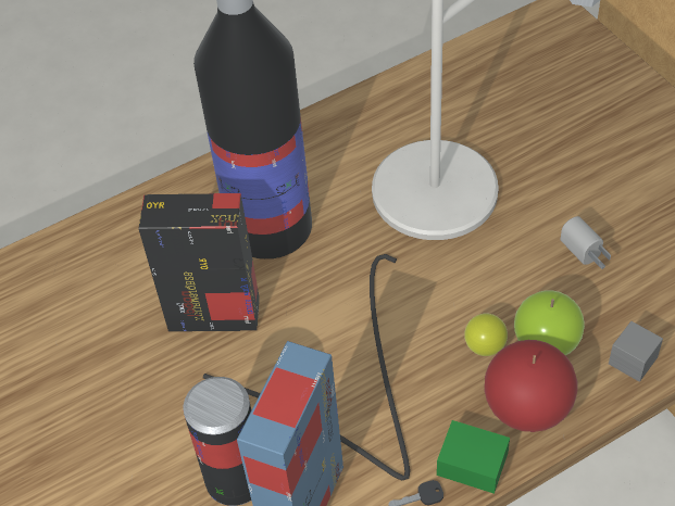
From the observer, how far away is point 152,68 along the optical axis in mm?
2379

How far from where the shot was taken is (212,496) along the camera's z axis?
105.0 cm

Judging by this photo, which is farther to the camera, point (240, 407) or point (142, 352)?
point (142, 352)

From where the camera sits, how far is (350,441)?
1.081 meters

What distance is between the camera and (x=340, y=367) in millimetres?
1134

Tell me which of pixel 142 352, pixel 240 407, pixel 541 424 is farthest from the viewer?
pixel 142 352

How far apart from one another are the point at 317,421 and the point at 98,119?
148.0 cm

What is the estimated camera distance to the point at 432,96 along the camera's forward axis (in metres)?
1.144

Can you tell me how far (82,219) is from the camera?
126.2cm

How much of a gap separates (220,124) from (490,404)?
0.343m

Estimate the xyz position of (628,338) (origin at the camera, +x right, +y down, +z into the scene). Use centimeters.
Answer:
(26.4, 7.7, 109.8)

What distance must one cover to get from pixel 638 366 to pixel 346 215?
33.6 cm

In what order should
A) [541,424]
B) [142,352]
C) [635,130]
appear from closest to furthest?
[541,424], [142,352], [635,130]

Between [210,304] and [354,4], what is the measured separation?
1.452 metres

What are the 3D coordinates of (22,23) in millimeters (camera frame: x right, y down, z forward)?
(-646, -471, 2483)

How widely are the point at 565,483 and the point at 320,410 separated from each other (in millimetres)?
943

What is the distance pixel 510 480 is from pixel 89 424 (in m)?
0.384

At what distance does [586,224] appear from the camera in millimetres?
1183

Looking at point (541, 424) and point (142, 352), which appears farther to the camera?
point (142, 352)

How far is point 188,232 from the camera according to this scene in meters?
1.046

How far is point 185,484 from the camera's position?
106.8 centimetres

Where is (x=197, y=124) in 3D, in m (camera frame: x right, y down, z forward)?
(-0.264, -0.243, 2.280)
